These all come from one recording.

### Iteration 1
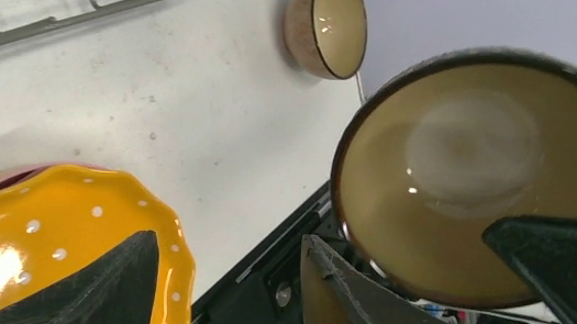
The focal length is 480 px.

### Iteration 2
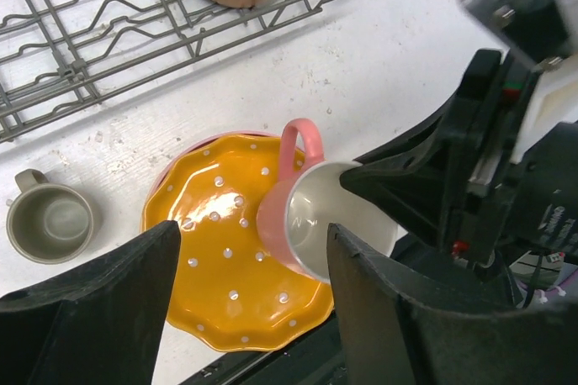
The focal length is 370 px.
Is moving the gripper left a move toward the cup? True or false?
true
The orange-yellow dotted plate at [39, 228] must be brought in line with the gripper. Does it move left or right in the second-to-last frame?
right
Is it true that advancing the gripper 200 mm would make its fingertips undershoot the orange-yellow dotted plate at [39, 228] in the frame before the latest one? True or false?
false
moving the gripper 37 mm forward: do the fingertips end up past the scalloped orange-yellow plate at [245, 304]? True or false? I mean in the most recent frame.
false
